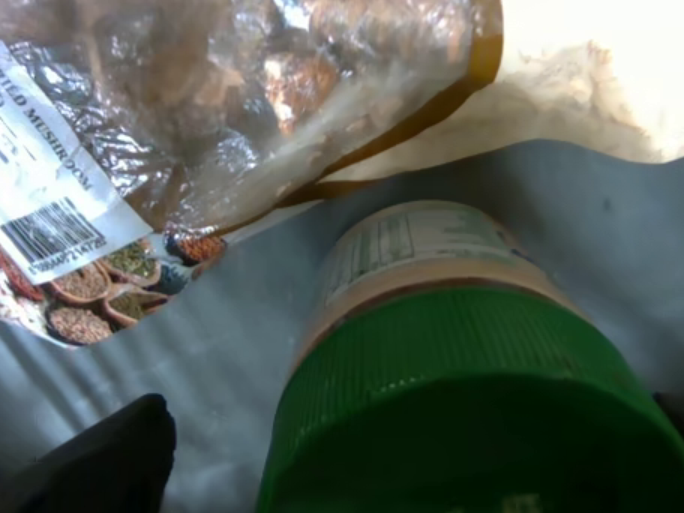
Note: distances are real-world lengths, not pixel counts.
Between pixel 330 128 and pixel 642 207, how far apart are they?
0.092m

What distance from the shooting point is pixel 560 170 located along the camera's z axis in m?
0.132

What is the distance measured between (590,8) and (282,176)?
0.073 metres

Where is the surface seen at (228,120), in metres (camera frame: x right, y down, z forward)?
(-0.025, -0.030, 0.110)

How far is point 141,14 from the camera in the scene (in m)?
0.102

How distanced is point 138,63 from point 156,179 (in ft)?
0.083

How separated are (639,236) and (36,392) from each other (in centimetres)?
20.0

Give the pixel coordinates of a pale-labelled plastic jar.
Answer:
(417,252)

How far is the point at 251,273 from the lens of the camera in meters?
0.152

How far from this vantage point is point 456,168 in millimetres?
135

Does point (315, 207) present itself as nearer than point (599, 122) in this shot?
No

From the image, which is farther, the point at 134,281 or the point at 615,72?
the point at 134,281

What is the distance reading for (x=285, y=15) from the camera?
0.320ft

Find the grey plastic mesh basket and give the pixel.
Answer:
[612, 224]

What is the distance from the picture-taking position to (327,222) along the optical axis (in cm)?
14.4

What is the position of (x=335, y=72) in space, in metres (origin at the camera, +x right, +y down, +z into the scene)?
(-0.001, -0.039, 0.103)

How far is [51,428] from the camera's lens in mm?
176

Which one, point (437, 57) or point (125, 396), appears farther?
point (125, 396)

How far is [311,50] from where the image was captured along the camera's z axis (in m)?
0.101
